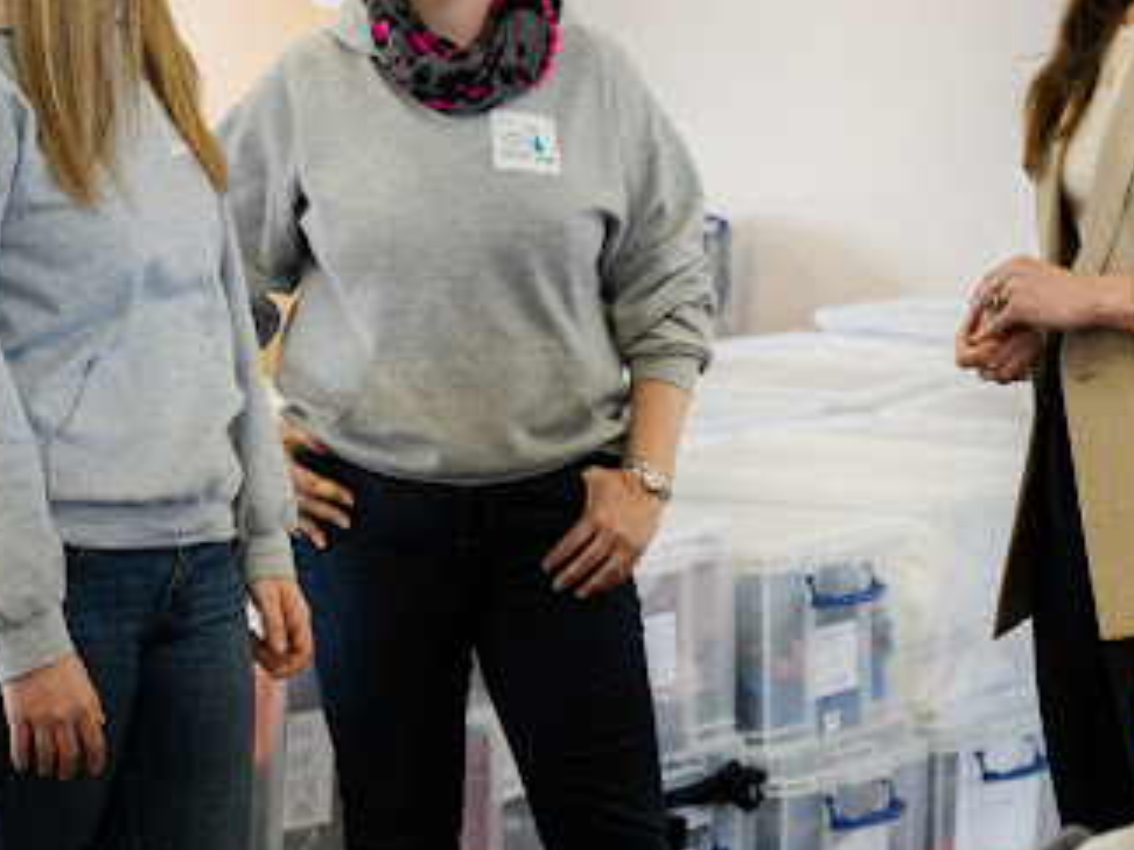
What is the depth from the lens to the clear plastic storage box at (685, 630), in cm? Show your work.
Edges: (677, 519), (706, 761)
Real size parallel to the image plane ≈ 31.8 cm
Size in the image = √((706 − 677)² + (761 − 519)²) = 244 px
Focal length ≈ 3230 px
Depth = focal length × real size ÷ size in the image = 3230 × 31.8 ÷ 244 = 421.0 cm
